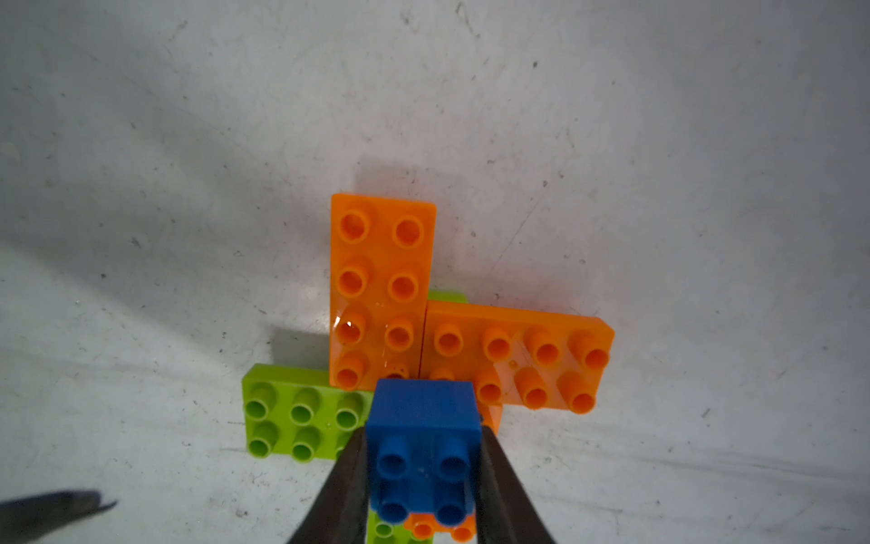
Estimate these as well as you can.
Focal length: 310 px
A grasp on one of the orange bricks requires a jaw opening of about 3.1 centimetres.
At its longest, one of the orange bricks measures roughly 6.1 centimetres.
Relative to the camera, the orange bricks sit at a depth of 9.7 centimetres.
